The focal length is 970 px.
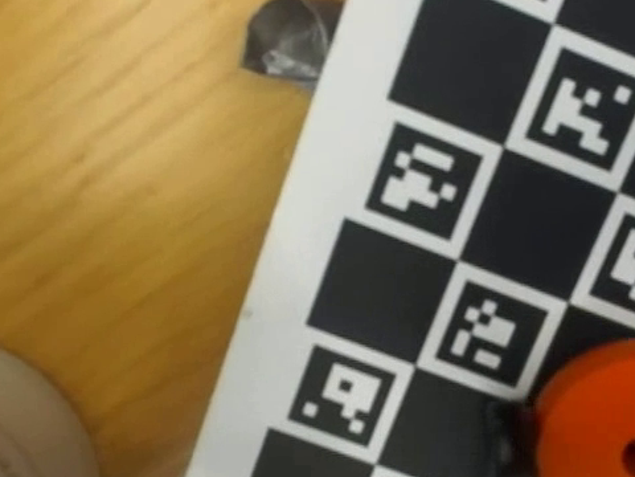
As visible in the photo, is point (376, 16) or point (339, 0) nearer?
point (376, 16)

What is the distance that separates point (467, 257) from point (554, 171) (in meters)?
0.020

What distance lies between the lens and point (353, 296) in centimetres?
16.3

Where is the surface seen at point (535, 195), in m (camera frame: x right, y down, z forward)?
(0.035, -0.007, 0.155)

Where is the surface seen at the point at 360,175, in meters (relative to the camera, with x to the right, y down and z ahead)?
(0.007, -0.010, 0.159)

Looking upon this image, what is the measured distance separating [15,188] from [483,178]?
91 millimetres

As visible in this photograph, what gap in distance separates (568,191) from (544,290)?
0.056ft

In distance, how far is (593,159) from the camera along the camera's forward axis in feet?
0.500

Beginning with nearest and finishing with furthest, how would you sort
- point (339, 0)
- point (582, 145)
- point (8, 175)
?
point (582, 145) → point (339, 0) → point (8, 175)

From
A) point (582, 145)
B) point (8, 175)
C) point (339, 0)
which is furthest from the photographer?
point (8, 175)

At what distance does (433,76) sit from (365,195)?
0.86 inches

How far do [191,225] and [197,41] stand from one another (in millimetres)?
33

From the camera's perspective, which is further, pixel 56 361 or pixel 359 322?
pixel 56 361

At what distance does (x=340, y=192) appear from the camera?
0.524 ft

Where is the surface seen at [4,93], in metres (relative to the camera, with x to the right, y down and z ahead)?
(-0.056, -0.026, 0.192)

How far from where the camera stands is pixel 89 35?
186 mm

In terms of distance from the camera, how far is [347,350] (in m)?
0.166

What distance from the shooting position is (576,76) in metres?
0.150

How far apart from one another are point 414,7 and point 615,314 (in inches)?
2.33

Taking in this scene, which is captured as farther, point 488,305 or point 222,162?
point 222,162

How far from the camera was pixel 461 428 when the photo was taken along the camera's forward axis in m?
0.166

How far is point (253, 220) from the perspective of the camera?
186mm

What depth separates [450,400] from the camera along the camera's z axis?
16.5 cm
